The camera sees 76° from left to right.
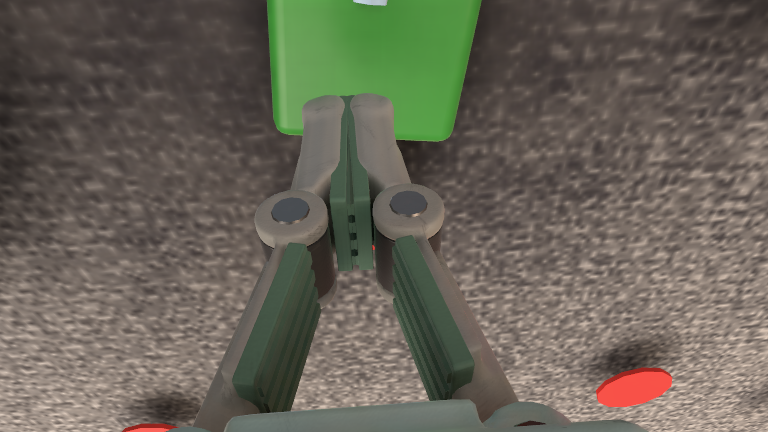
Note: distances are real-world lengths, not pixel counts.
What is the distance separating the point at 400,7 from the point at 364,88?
0.030m

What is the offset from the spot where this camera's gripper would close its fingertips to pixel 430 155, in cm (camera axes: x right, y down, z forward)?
(3.0, -1.2, 8.7)

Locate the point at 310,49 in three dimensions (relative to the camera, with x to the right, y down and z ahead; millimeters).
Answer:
(-24, -55, 165)

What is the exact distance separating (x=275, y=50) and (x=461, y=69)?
6.4cm

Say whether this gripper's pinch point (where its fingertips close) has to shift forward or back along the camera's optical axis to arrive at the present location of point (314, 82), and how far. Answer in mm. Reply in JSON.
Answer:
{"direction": "forward", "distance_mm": 37}

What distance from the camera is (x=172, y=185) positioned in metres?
0.224

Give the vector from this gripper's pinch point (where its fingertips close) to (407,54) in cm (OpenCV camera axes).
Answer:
(1.7, -3.9, 3.3)

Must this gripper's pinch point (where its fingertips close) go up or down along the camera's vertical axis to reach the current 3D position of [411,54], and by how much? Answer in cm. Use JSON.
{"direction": "up", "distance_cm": 3.9}

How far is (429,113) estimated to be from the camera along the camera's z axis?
184 mm

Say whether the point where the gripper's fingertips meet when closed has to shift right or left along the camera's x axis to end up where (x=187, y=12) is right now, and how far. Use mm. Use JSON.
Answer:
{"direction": "left", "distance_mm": 60}

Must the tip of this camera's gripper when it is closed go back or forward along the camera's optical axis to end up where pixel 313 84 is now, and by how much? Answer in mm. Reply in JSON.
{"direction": "forward", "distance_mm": 38}

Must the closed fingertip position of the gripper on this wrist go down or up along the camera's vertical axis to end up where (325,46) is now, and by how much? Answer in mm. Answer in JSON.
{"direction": "up", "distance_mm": 41}

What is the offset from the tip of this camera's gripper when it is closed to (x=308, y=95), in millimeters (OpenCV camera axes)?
(-18, -27, 40)

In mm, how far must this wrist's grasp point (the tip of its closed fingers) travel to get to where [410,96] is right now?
55

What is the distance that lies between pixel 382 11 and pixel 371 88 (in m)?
0.027

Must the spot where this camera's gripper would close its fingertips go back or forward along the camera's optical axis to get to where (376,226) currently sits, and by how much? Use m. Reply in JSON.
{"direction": "back", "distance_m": 0.033}

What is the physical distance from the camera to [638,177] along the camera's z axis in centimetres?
24.1

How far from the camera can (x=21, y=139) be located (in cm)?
20.2

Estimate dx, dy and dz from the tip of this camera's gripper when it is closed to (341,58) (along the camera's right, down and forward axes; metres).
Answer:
(-0.005, -0.038, 0.032)

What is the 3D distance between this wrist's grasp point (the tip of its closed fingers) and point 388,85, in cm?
5.2
